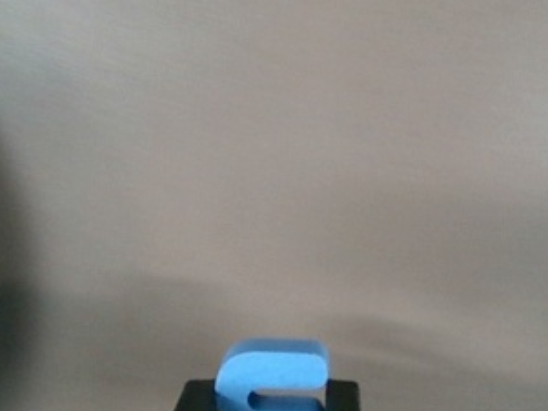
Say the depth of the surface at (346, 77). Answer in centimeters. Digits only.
20.7
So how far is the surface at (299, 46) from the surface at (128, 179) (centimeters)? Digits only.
6.5
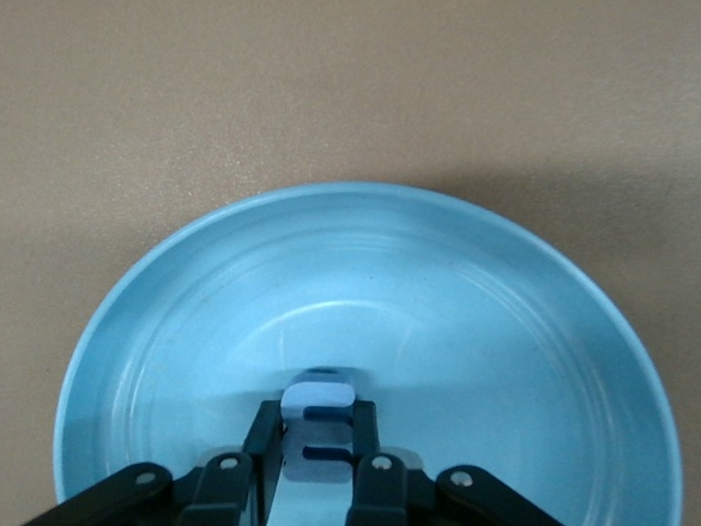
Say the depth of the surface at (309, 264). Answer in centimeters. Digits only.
15.8
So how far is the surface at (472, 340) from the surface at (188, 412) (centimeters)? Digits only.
10.6
